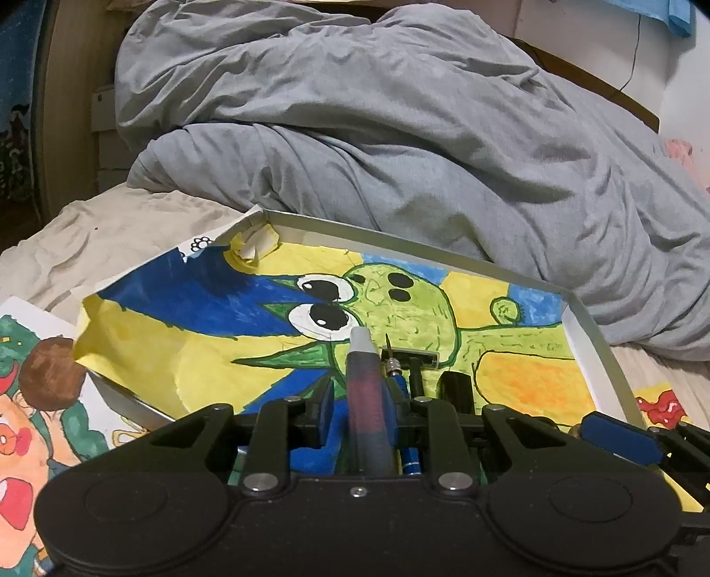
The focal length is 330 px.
Input: Could you figure out which of the point at 337,374 and the point at 606,434 is farther away?
Output: point at 337,374
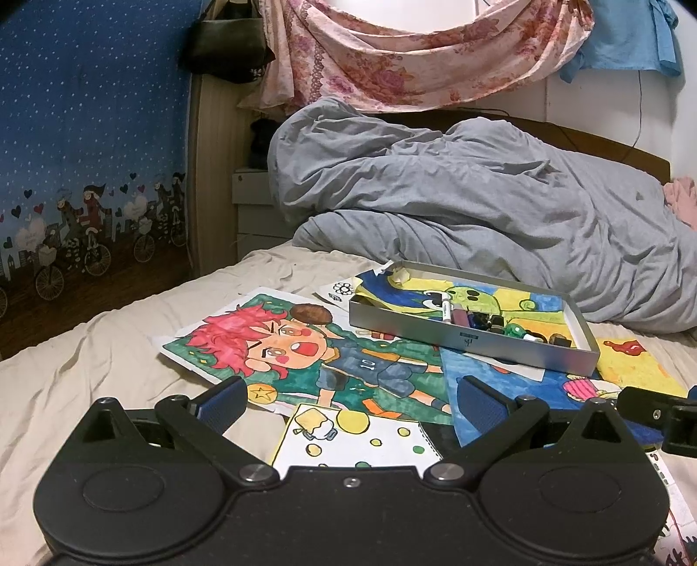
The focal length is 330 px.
Input: Could you figure out which of the point at 523,312 and the point at 196,87 is farther away?
Output: point at 196,87
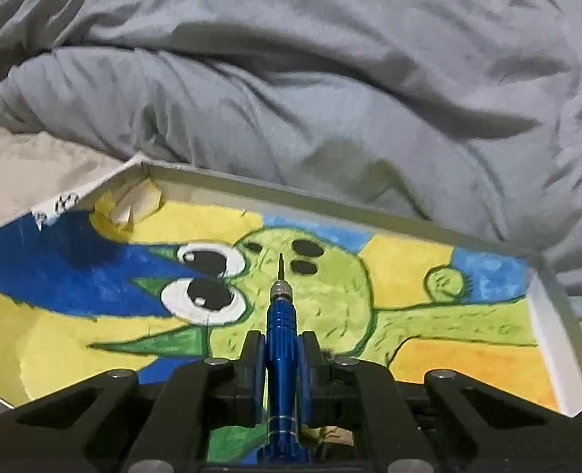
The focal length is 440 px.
Input: Could you figure out which of the point at 288,243 and the point at 379,344 is farther away?
Output: point at 288,243
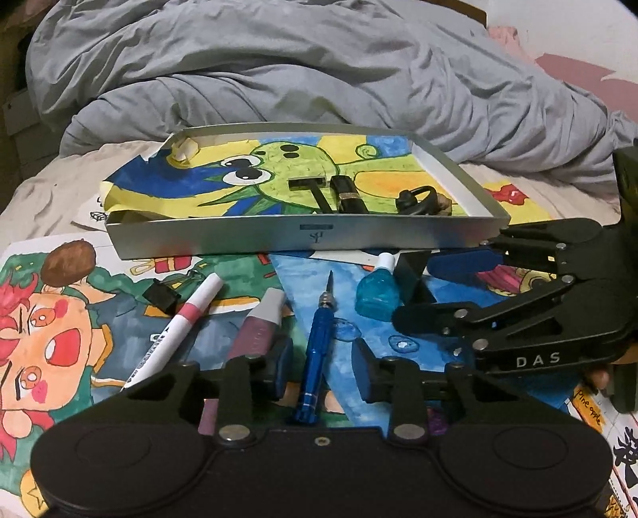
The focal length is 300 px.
Input: Could you figure out which of the point at 332,285 and the point at 451,334 is farther away?
Output: point at 332,285
